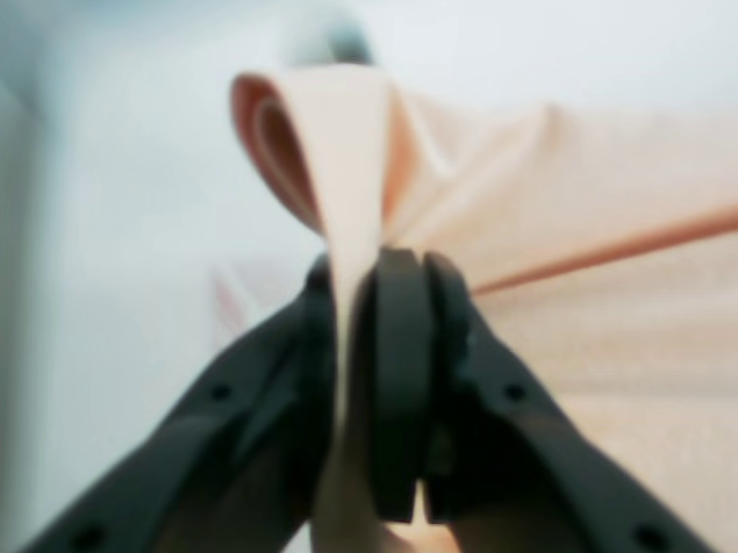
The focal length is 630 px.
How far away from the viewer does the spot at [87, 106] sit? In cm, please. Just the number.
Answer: 56.2
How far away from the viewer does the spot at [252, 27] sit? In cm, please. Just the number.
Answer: 54.3
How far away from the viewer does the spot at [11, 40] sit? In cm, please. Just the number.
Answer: 56.6
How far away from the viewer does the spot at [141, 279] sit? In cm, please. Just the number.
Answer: 46.2
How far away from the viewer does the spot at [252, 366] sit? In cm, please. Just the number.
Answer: 9.1
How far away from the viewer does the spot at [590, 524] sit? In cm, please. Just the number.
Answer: 6.1
